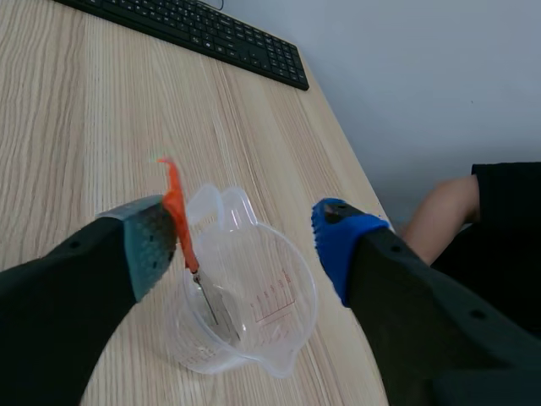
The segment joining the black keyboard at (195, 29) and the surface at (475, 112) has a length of 53.7 cm.
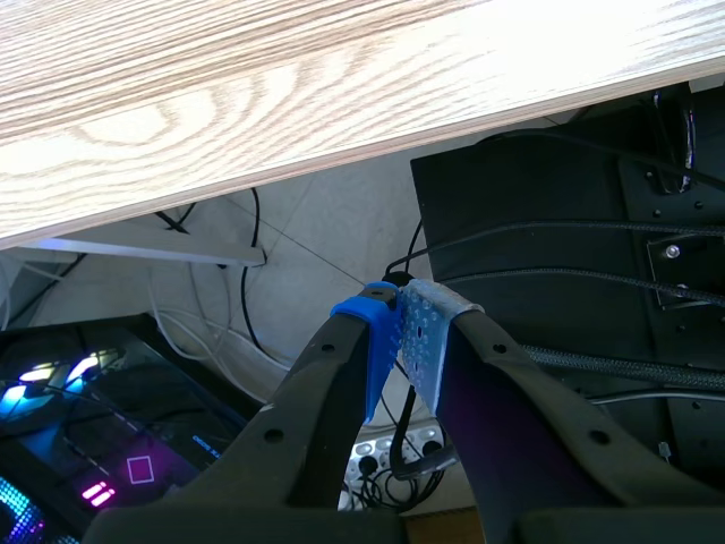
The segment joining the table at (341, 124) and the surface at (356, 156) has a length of 1.2 cm.
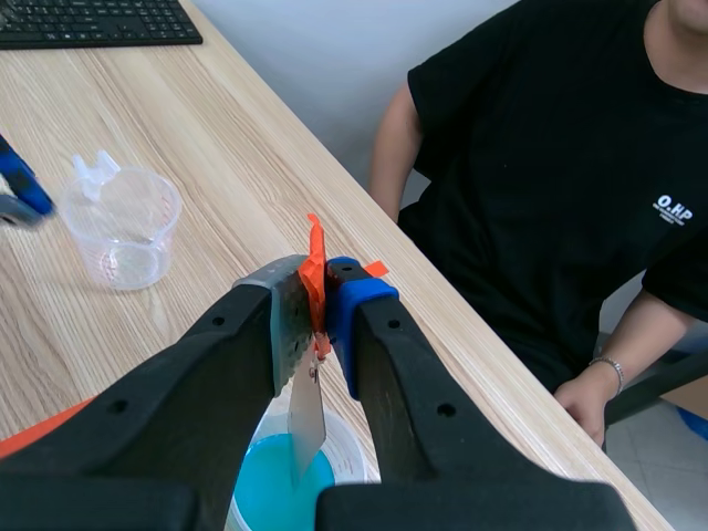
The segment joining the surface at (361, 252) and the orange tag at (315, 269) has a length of 41.5 cm.
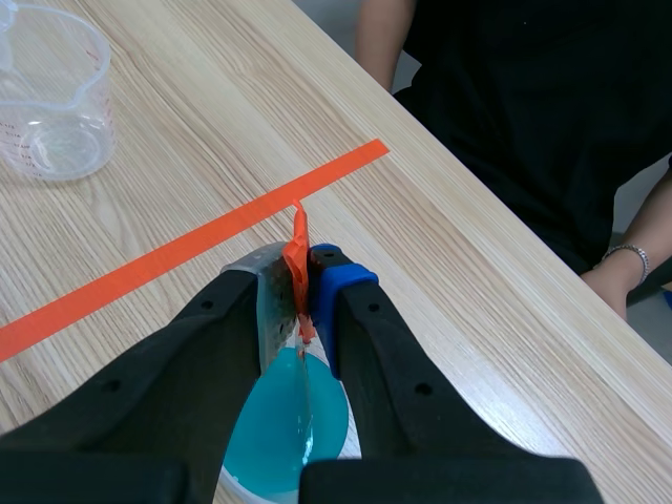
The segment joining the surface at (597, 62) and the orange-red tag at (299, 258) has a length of 53.4 cm.
